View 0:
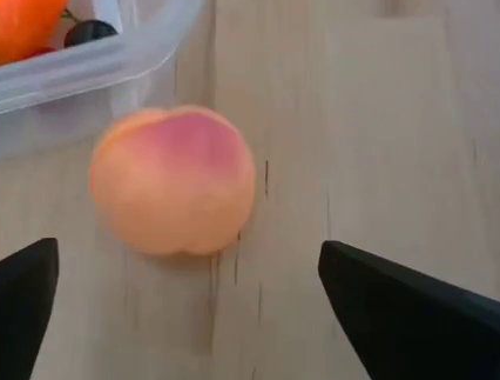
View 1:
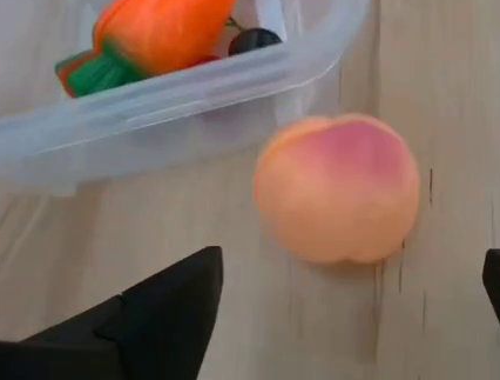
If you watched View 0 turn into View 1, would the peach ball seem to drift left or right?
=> right
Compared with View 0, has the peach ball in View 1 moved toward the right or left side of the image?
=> right
